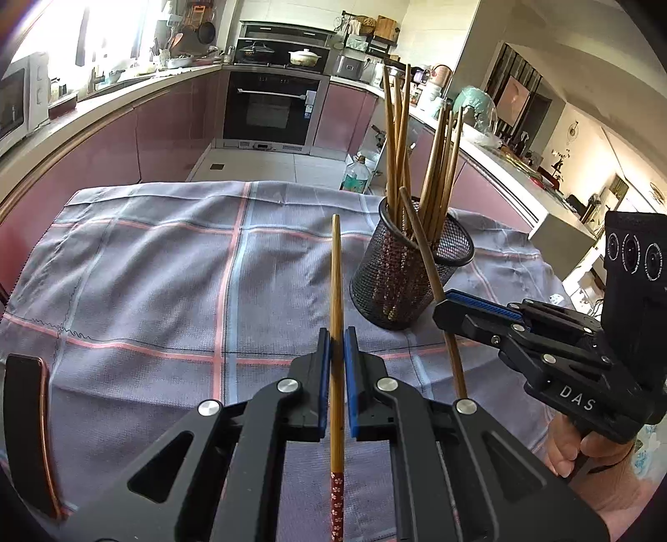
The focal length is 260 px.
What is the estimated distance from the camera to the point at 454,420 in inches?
2.48

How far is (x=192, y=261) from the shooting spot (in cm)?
22.6

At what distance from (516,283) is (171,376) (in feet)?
1.59

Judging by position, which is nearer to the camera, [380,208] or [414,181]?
[380,208]

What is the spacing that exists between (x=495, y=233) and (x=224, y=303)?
1.657 feet

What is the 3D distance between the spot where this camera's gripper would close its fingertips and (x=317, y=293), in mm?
118

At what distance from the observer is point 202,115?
1.42 m

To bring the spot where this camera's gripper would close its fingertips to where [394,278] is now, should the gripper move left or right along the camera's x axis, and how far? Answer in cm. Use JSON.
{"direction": "right", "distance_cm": 4.8}

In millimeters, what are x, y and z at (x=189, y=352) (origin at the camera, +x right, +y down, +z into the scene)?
(-113, 64, 169)

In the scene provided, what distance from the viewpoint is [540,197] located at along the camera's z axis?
622 mm

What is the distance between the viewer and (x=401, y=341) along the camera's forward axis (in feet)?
0.76

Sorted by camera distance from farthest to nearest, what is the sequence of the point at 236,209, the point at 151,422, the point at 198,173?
1. the point at 198,173
2. the point at 236,209
3. the point at 151,422

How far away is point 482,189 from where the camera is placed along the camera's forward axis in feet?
2.58

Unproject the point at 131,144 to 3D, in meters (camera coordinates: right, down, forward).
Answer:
(-0.728, -0.447, 0.618)

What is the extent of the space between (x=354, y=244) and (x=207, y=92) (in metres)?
1.91

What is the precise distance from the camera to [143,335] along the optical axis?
16.1 cm

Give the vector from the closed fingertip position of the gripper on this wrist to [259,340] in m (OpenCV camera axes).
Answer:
(-0.061, 0.022, 0.065)

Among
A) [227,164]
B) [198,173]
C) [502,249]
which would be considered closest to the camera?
[502,249]

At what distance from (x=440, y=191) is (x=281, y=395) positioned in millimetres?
221

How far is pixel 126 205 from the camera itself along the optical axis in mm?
239

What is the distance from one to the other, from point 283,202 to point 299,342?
0.650 feet

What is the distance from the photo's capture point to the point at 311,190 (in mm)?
362

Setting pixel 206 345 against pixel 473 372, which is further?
pixel 473 372

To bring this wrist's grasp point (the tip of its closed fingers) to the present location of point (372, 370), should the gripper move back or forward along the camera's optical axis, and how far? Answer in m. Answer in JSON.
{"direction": "back", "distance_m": 0.036}

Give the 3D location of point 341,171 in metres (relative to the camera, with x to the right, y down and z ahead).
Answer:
(0.057, -0.876, 2.169)

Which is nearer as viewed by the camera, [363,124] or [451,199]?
[451,199]

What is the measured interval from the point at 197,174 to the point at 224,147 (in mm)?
545
